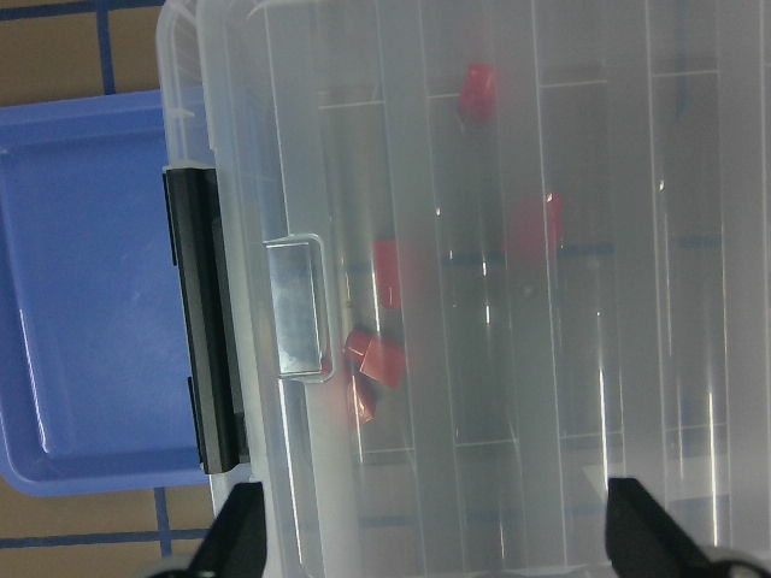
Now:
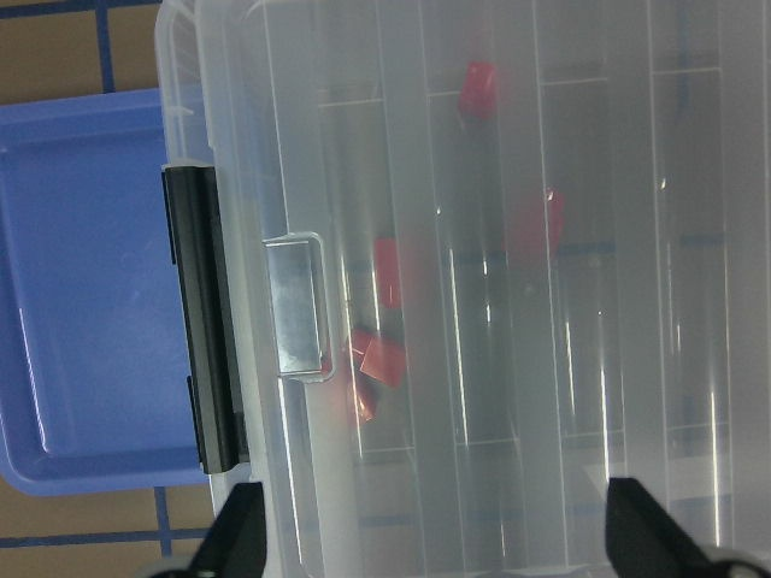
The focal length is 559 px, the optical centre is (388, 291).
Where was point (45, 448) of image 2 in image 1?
[45, 449]
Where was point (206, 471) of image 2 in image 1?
[207, 471]
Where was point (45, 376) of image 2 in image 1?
[45, 377]
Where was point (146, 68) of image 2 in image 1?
[146, 69]
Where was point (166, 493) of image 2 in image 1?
[166, 493]
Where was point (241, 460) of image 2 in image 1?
[241, 461]
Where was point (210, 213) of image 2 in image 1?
[211, 215]
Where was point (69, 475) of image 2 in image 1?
[69, 475]
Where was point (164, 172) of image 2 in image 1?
[165, 174]
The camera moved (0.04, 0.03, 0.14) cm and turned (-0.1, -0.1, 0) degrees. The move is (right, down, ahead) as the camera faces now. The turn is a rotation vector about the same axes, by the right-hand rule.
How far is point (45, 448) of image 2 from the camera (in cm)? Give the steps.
Match in image 1: (45, 449)
Lens distortion: small
Corrected for the turn = (45, 449) rotated by (0.1, 0.1, 0) degrees = (47, 448)
Shift in x = 47 - 45 = 2 px, too small to triangulate
Depth ≈ 50.3 cm
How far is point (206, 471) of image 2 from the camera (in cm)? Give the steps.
Match in image 1: (207, 471)
Lens distortion: small
Corrected for the turn = (207, 471) rotated by (0.1, 0.1, 0) degrees = (208, 470)
Shift in x = 208 - 206 = 2 px, too small to triangulate
Depth ≈ 31.5 cm
